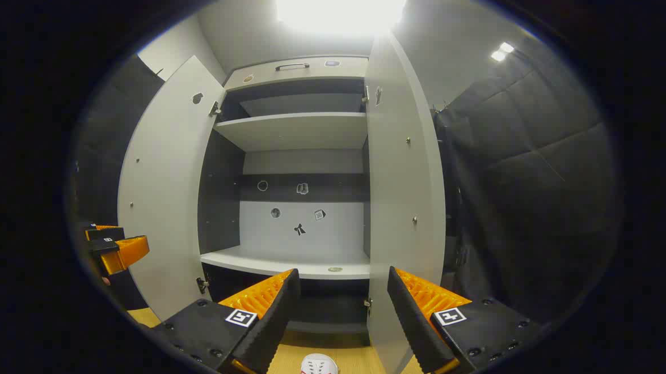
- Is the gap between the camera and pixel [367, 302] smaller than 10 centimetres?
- no
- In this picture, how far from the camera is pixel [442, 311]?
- 6.0 centimetres
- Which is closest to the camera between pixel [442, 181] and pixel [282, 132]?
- pixel [442, 181]
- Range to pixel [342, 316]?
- 39.5 centimetres
